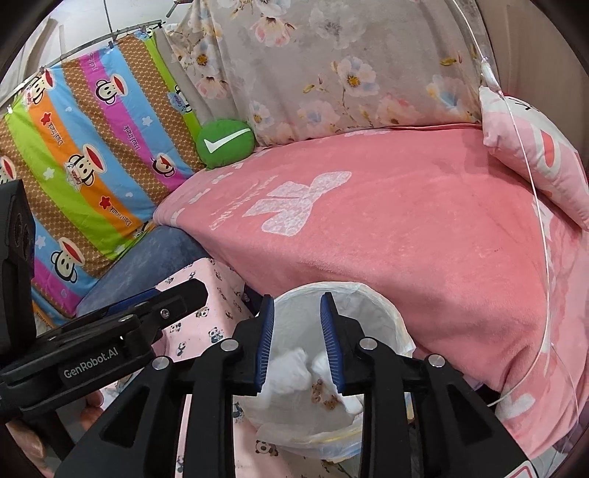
Q: For this image, is pixel (128, 147) less than 180 centimeters away from the camera? Answer yes or no.
A: yes
Q: In terms of depth, which comes first from the camera: pixel (404, 179) or pixel (428, 274)? Tell me briefly.
A: Pixel (428, 274), I think.
Q: Give me the range from the camera to pixel (256, 267). Tell me briefly.
A: Around 54.1 centimeters.
Q: Next: pixel (355, 99) or pixel (223, 135), which is closer to the camera? Tell me briefly.
A: Should be pixel (355, 99).
Q: Give the depth of pixel (230, 108) relative to the camera. Tell me briefly.
A: About 110.6 centimeters from the camera.
Q: Pixel (355, 99) and pixel (223, 135): distance? Tell me briefly.
A: Somewhere around 77.6 centimeters.
